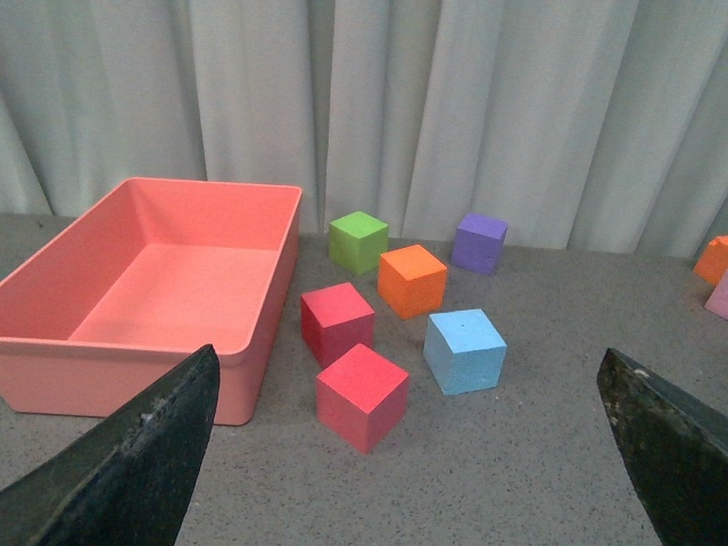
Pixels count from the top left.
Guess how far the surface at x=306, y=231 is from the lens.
74 cm
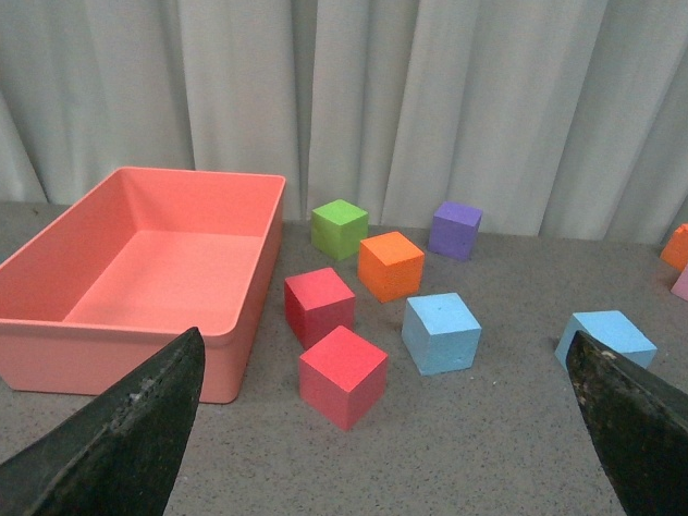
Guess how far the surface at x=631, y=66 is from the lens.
59 cm
